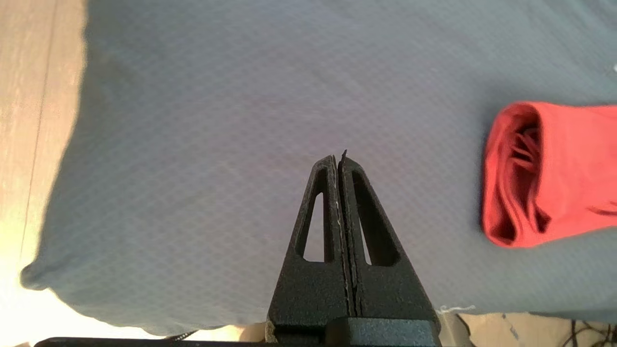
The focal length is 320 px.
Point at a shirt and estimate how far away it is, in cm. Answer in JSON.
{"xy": [544, 174], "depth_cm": 24.9}
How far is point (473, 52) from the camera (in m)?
0.29
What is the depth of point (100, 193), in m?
0.21
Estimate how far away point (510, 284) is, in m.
0.30
